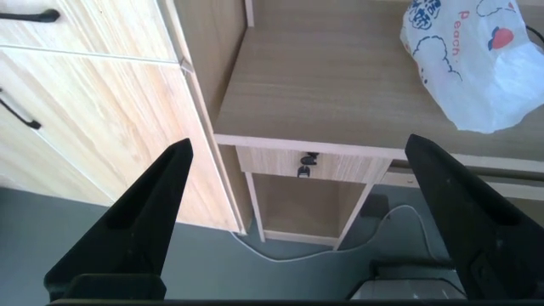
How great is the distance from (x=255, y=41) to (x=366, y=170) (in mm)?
371

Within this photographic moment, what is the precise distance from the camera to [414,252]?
1.059m

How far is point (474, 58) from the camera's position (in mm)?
412

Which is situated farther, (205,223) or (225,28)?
(205,223)

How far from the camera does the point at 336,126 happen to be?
48.6cm

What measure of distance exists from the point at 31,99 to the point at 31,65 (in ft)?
0.392

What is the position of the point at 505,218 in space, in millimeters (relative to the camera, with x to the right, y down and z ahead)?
(72, 17, 84)

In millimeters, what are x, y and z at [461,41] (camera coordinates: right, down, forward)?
(300, -185, 429)

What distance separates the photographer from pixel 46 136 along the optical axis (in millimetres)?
685

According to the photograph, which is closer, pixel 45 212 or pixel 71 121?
pixel 71 121

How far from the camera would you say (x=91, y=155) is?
72.5cm

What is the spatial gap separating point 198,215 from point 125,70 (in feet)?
2.035

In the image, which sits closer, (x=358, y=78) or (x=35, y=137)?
(x=358, y=78)

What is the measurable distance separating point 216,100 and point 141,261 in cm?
50.1

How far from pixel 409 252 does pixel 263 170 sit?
0.790 meters

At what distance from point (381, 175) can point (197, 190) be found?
0.488 m

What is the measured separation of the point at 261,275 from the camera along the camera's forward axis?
103.6 cm

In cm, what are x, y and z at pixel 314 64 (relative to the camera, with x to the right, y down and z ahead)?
(9.5, -19.9, 58.0)

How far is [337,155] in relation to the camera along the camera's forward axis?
0.511 metres

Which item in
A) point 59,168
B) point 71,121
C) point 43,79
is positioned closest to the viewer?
point 43,79

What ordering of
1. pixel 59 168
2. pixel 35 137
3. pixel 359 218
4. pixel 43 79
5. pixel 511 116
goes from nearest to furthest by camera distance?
pixel 511 116 → pixel 43 79 → pixel 35 137 → pixel 59 168 → pixel 359 218

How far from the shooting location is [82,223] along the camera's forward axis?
3.883 feet

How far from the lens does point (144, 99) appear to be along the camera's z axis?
502 mm
